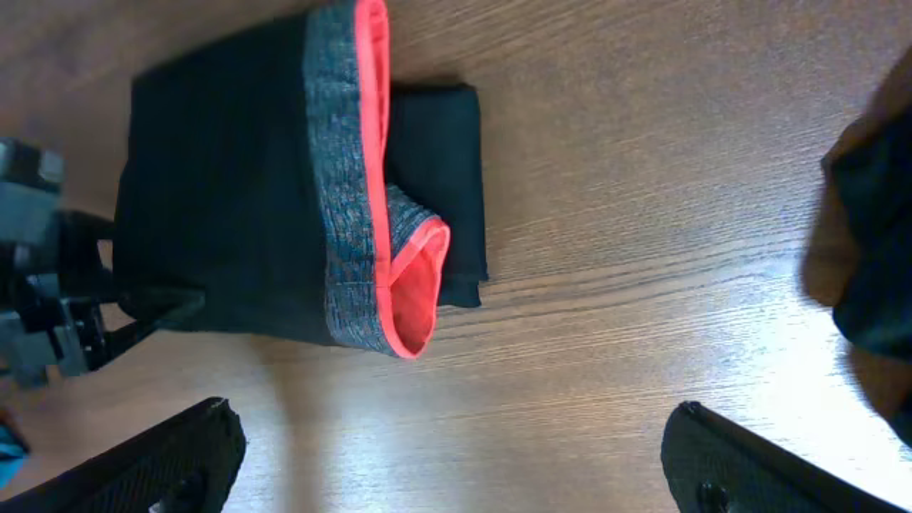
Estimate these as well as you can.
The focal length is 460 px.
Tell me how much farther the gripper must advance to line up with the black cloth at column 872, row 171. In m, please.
0.174

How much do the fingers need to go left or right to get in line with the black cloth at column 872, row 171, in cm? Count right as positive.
+22.6

